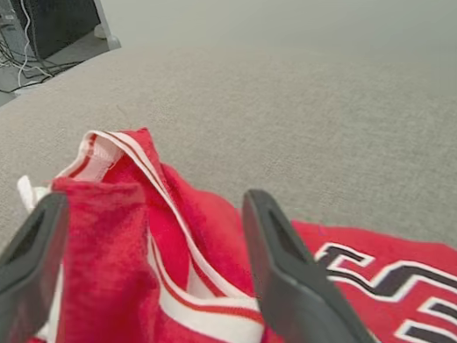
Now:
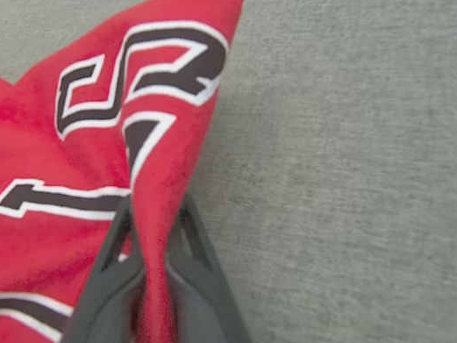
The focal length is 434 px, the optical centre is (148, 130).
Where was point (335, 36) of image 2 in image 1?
out of view
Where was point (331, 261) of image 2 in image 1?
out of view
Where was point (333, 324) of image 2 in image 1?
out of view
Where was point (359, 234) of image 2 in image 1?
out of view
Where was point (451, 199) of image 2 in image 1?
out of view
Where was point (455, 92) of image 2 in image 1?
out of view
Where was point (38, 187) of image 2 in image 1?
out of view
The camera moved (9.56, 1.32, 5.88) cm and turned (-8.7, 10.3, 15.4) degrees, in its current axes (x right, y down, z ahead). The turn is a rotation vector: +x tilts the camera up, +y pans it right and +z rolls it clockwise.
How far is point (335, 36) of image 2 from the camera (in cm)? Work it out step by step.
In image 1: out of view, so can't triangulate
Estimated depth: about 15.0 cm
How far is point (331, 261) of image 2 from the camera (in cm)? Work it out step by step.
In image 1: out of view, so can't triangulate
Estimated depth: about 10.2 cm
